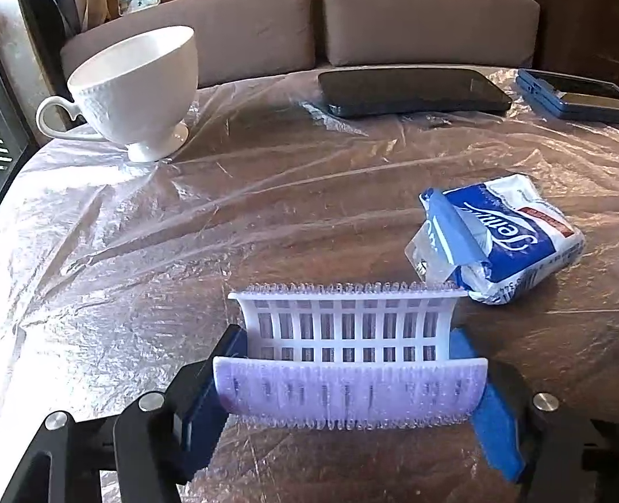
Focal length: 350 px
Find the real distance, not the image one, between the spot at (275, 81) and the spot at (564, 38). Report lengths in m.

1.506

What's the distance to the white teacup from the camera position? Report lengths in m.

0.160

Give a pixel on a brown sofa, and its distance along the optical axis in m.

(315, 22), 1.061 m

